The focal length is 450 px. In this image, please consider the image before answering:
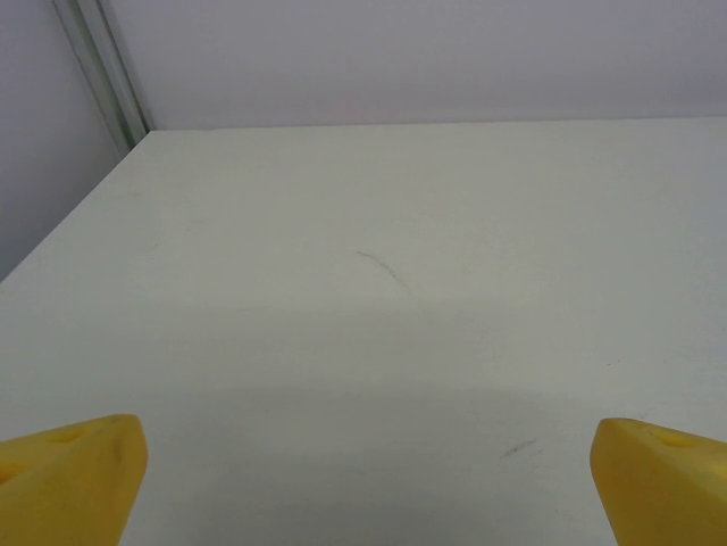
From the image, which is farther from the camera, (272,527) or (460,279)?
(460,279)

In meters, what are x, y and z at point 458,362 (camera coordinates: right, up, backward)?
(0.046, -0.041, -0.207)

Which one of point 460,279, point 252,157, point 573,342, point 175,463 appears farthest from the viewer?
point 252,157

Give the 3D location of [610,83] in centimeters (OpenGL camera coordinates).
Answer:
(23.6, 17.8, -41.5)

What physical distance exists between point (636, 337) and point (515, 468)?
0.096 meters

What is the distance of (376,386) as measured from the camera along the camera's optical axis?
20.0cm

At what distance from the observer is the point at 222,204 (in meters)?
0.324

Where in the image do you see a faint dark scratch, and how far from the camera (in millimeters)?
(384, 267), 261 millimeters

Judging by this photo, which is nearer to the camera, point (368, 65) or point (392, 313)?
point (392, 313)

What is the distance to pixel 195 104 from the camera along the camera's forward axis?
0.425 meters

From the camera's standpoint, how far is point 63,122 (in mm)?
393

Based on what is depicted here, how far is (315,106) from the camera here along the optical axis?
1.403 feet

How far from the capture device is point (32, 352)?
8.96 inches

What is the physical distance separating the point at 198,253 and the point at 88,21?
10.16 inches

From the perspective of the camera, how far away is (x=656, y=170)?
0.324 m

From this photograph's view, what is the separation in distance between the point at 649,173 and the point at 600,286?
139 millimetres

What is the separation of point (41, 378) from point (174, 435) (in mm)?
83

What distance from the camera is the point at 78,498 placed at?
7.4cm
